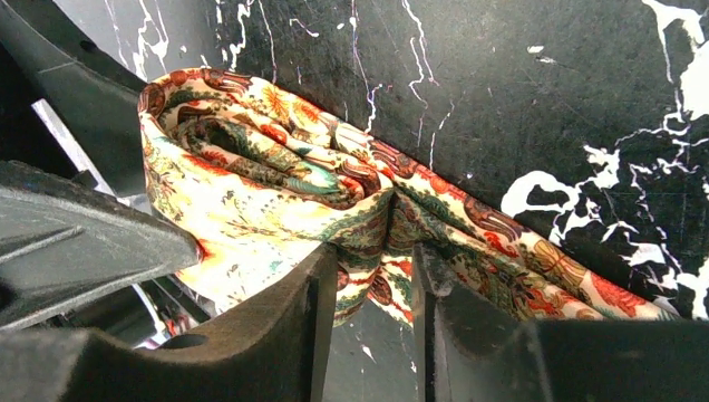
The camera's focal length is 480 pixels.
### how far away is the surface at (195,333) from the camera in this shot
about 8 centimetres

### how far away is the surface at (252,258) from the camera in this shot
about 15 centimetres

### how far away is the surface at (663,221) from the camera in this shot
about 9 centimetres

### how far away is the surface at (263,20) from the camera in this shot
about 16 centimetres

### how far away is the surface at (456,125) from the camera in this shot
about 12 centimetres

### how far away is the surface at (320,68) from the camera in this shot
about 15 centimetres

